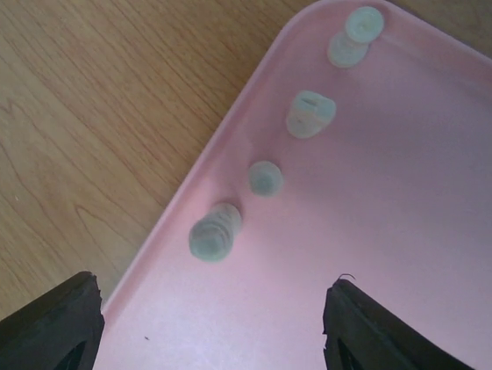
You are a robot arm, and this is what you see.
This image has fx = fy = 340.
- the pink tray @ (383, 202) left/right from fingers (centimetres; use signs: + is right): +7.7
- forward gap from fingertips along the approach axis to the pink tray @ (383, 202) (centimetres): 6.6
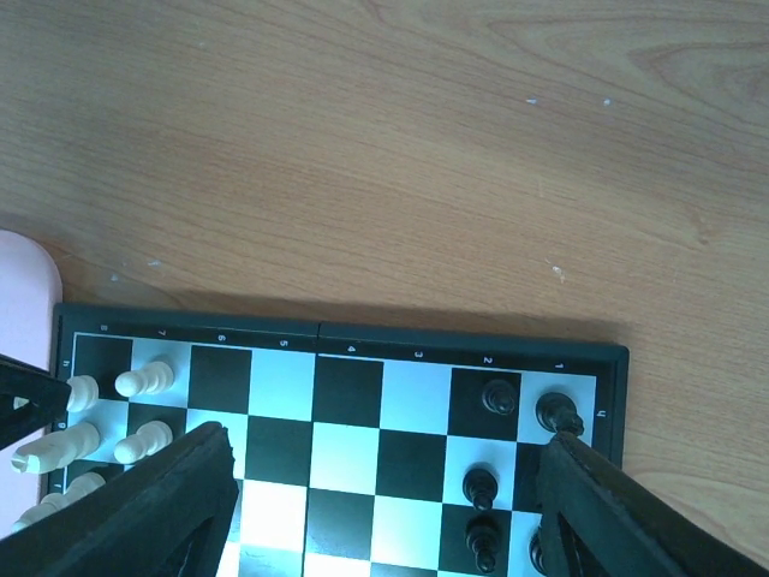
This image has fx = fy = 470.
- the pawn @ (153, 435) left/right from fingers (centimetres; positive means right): -11.3
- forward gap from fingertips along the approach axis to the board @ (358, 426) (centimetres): 10.0
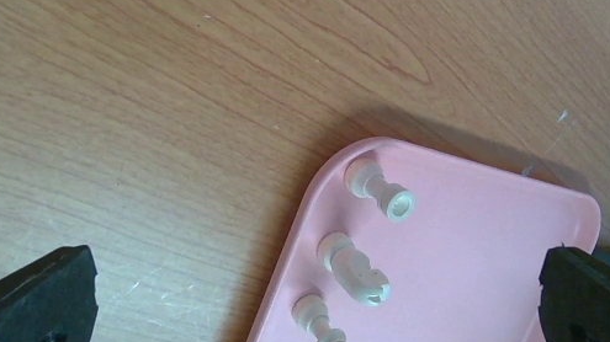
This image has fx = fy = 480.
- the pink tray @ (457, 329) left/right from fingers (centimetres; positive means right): +8.4
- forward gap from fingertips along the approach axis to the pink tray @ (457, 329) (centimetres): 13.2
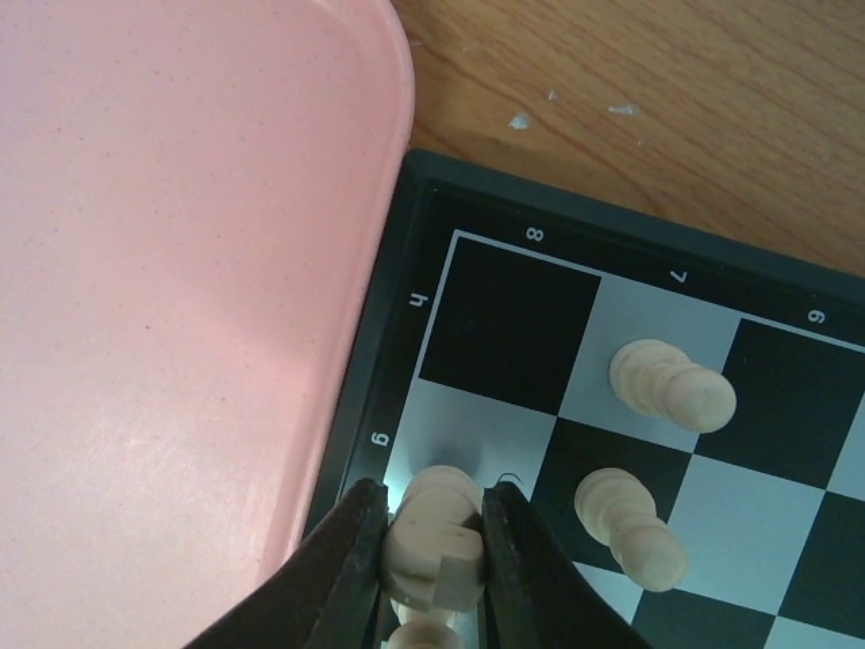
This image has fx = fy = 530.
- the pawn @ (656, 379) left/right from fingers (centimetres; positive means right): +4.0
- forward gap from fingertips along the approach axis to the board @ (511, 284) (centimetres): 3.4
